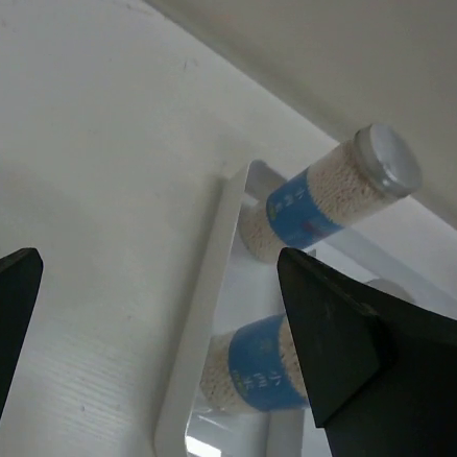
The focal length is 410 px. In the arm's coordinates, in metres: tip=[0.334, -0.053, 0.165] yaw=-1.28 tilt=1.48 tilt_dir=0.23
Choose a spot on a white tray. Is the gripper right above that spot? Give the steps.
White tray: at (237, 290)
Going straight down, the gripper lands at: (43, 351)
Gap right in the picture ≈ 0.158 m
Gap up in the picture ≈ 0.072 m
Picture right, in the arm's axes = (cos(yaw), sin(yaw)) = (cos(-1.28), sin(-1.28)) = (0.287, -0.958)
Picture up, in the arm's axes = (-sin(yaw), cos(yaw)) = (0.958, 0.287)
Move = gap right × picture right + gap up × picture up = 0.158 × (0.287, -0.958) + 0.072 × (0.958, 0.287) = (0.114, -0.131) m
Goal = tip + move = (0.334, -0.053) + (0.114, -0.131) = (0.448, -0.184) m
Length of the move = √(0.114² + (-0.131)²) = 0.174 m
Lined up (within 0.02 m)? 0.174 ≥ 0.02, so no
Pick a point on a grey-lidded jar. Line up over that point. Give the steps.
Grey-lidded jar: at (371, 170)
Going straight down, the gripper lands at: (43, 351)
Gap right in the picture ≈ 0.169 m
Gap up in the picture ≈ 0.110 m
Picture right, in the arm's axes = (cos(yaw), sin(yaw)) = (cos(-1.28), sin(-1.28)) = (0.287, -0.958)
Picture up, in the arm's axes = (-sin(yaw), cos(yaw)) = (0.958, 0.287)
Move = gap right × picture right + gap up × picture up = 0.169 × (0.287, -0.958) + 0.110 × (0.958, 0.287) = (0.154, -0.130) m
Goal = tip + move = (0.334, -0.053) + (0.154, -0.130) = (0.488, -0.183) m
Length of the move = √(0.154² + (-0.130)²) = 0.202 m
Lined up before moving (within 0.02 m)? 0.202 ≥ 0.02, so no
